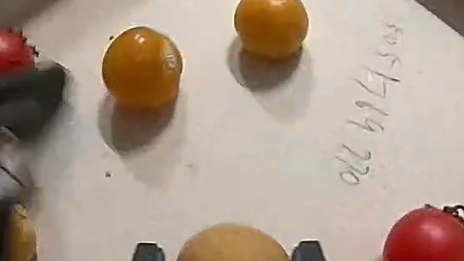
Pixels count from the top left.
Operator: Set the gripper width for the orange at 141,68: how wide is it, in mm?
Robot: 22mm
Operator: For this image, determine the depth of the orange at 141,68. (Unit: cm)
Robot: 14.0cm
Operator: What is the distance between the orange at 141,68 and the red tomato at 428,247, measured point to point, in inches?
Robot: 3.4in
